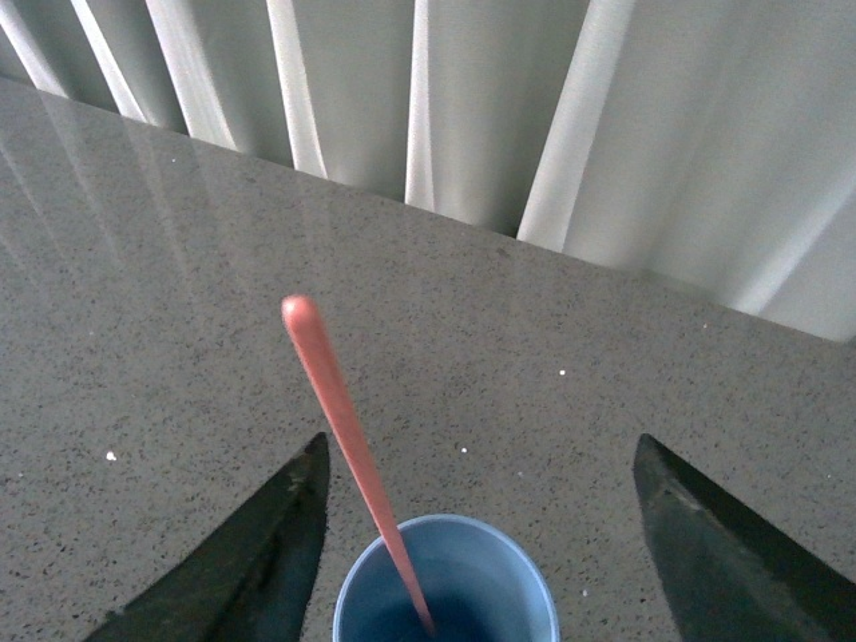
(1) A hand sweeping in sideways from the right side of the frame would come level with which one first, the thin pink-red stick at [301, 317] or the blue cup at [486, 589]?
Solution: the blue cup
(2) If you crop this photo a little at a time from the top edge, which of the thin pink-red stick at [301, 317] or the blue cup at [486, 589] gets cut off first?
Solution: the thin pink-red stick
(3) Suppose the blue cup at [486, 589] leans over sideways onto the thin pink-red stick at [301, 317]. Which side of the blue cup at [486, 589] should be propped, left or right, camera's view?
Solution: left
